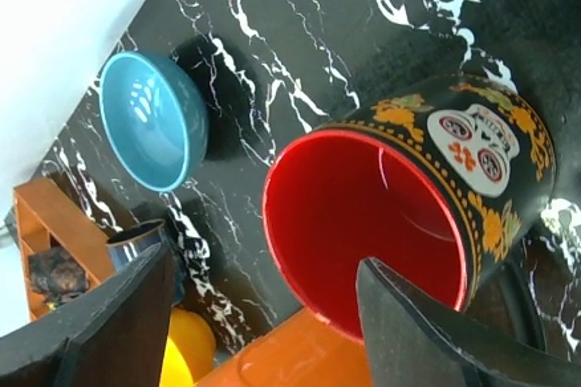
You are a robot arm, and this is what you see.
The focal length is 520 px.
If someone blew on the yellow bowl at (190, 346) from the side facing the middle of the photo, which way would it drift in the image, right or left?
left

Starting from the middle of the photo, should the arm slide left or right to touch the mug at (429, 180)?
right

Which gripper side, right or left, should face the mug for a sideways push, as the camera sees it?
right

